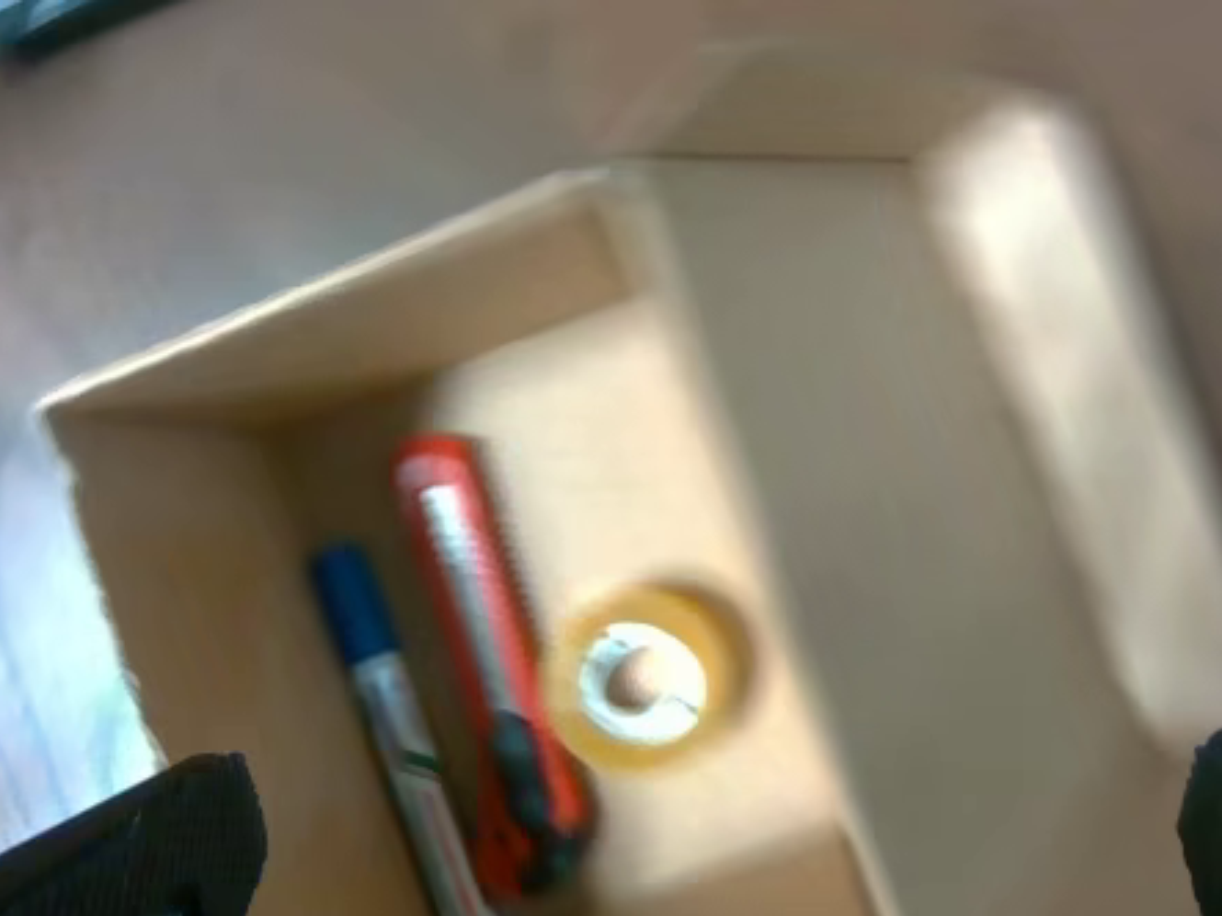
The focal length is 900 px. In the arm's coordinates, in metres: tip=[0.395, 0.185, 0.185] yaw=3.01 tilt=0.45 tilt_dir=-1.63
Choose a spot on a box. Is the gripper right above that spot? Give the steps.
Box: pixel (787, 340)
Going straight down, the gripper lands at: (713, 617)
Offset right in the image ≈ 0.019 m
Offset up in the image ≈ 0.076 m
Image right, in the arm's axes = (cos(yaw), sin(yaw)) = (cos(3.01), sin(3.01)) = (-0.991, 0.131)
Image up, in the arm's axes = (-sin(yaw), cos(yaw)) = (-0.131, -0.991)
Move = offset right × image right + offset up × image up = 0.019 × (-0.991, 0.131) + 0.076 × (-0.131, -0.991) = (-0.029, -0.073) m
New position = tip + move = (0.395, 0.185) + (-0.029, -0.073) = (0.366, 0.112) m
Length of the move = √((-0.029)² + (-0.073)²) = 0.079 m
Lined up (within 0.02 m)? 0.079 ≥ 0.02, so no
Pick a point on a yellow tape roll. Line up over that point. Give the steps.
Yellow tape roll: pixel (638, 671)
Going straight down, the gripper lands at: (713, 617)
Offset right in the image ≈ -0.023 m
Offset up in the image ≈ -0.016 m
Image right, in the arm's axes = (cos(yaw), sin(yaw)) = (cos(3.01), sin(3.01)) = (-0.991, 0.131)
Image up, in the arm's axes = (-sin(yaw), cos(yaw)) = (-0.131, -0.991)
Move = offset right × image right + offset up × image up = -0.023 × (-0.991, 0.131) + (-0.016) × (-0.131, -0.991) = (0.025, 0.013) m
New position = tip + move = (0.395, 0.185) + (0.025, 0.013) = (0.420, 0.198) m
Length of the move = √(0.025² + 0.013²) = 0.028 m
Lined up already (within 0.02 m)? 0.028 ≥ 0.02, so no
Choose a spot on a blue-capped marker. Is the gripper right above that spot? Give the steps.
Blue-capped marker: pixel (346, 583)
Going straight down, the gripper lands at: (713, 617)
Offset right in the image ≈ -0.117 m
Offset up in the image ≈ 0.011 m
Image right, in the arm's axes = (cos(yaw), sin(yaw)) = (cos(3.01), sin(3.01)) = (-0.991, 0.131)
Image up, in the arm's axes = (-sin(yaw), cos(yaw)) = (-0.131, -0.991)
Move = offset right × image right + offset up × image up = -0.117 × (-0.991, 0.131) + 0.011 × (-0.131, -0.991) = (0.115, -0.026) m
New position = tip + move = (0.395, 0.185) + (0.115, -0.026) = (0.510, 0.159) m
Length of the move = √(0.115² + (-0.026)²) = 0.118 m
Lined up (within 0.02 m)? 0.118 ≥ 0.02, so no
